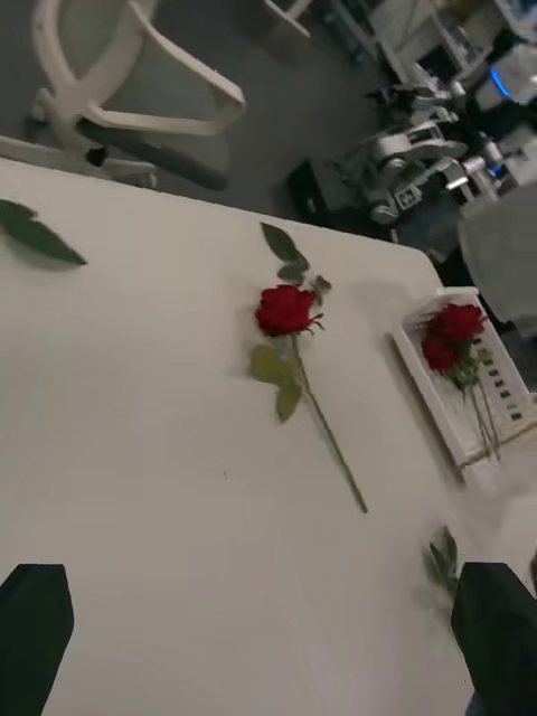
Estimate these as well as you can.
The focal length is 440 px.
What depth would a depth sensor at the camera report for the red rose near 285,310? Report lengths in mm.

545mm

Is the point at 214,49 farther from the camera than the point at 279,44, or is it the other way around?

The point at 279,44

Relative to the camera, is the point at 385,505 farther off than the point at 410,218? True or false?

False

At what distance from the camera does the point at 260,275 appear? Report lengths in mm.

621mm

Taking depth into account, what's the distance between the point at 214,49 and the point at 401,465? Report lengths in mm.

2916mm

The point at 262,401 to the red rose near 285,310, how far? Report lengths in mm.

117mm

